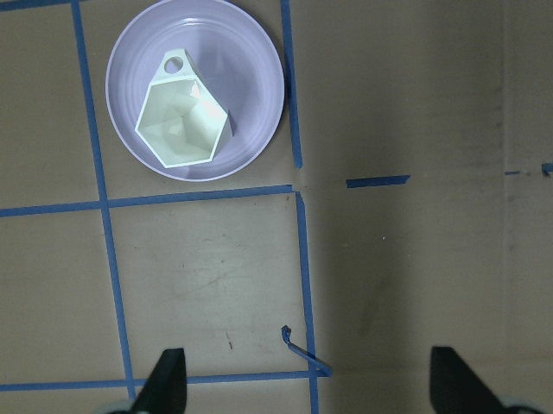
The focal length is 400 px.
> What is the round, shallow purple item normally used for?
Serving food
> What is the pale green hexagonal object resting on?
A purple plate
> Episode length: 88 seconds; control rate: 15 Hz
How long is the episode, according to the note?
88 seconds
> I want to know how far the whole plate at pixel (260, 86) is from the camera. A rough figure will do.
45 centimetres.
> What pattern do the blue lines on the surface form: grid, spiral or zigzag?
Grid
